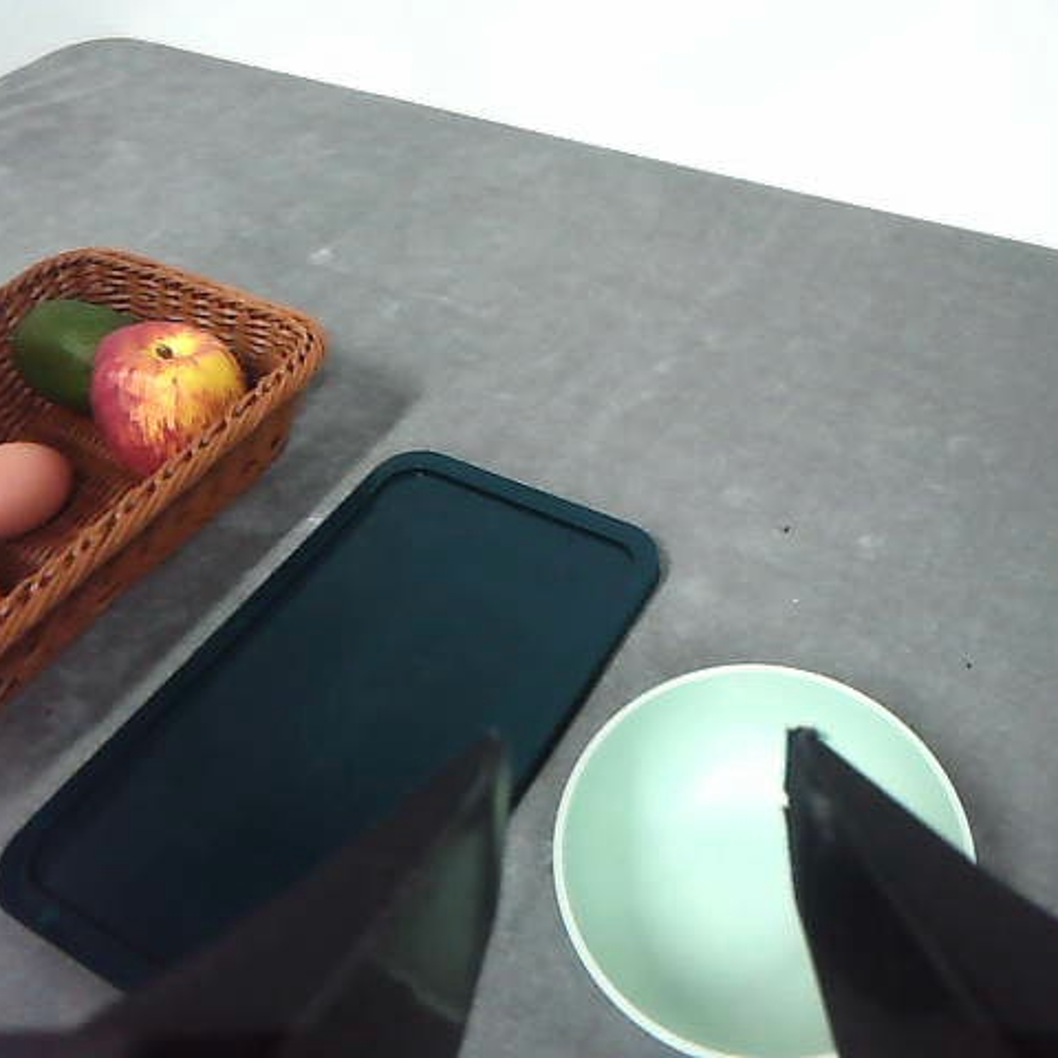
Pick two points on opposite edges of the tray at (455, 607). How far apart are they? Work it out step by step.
Physical size ≈ 26.8 cm
Opposite edges: (105, 978), (572, 503)
Size in the image = √((572 - 105)² + (978 - 503)²) = 666 px
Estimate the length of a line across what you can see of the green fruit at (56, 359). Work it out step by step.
Physical size ≈ 5.3 cm
Opposite edges: (40, 393), (86, 302)
Size in the image = √((86 - 40)² + (393 - 302)²) = 102 px
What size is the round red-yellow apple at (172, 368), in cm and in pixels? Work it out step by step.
Physical size ≈ 6.8 cm
Opposite edges: (99, 428), (214, 335)
Size in the image = √((214 - 99)² + (428 - 335)²) = 148 px
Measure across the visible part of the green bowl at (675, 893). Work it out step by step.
Physical size ≈ 13.5 cm
Opposite edges: (627, 1015), (856, 693)
Size in the image = √((856 - 627)² + (1015 - 693)²) = 395 px
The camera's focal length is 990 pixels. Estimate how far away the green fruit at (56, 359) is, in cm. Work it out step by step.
Distance from the camera = focal length × physical size / size in the image = 990 × 5.3 / 102 = 51.4 cm
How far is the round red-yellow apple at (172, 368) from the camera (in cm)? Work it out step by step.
Distance from the camera = focal length × physical size / size in the image = 990 × 6.8 / 148 = 45.5 cm
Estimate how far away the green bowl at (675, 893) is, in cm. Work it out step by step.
Distance from the camera = focal length × physical size / size in the image = 990 × 13.5 / 395 = 33.8 cm
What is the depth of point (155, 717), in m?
0.42
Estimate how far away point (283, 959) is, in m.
0.07
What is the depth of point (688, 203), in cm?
68.6
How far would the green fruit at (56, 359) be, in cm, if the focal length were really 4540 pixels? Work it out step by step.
Distance from the camera = focal length × physical size / size in the image = 4540 × 5.3 / 102 = 235.9 cm
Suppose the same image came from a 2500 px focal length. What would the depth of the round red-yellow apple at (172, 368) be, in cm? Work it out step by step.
Distance from the camera = focal length × physical size / size in the image = 2500 × 6.8 / 148 = 114.9 cm
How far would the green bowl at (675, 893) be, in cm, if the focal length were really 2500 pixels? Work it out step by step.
Distance from the camera = focal length × physical size / size in the image = 2500 × 13.5 / 395 = 85.4 cm
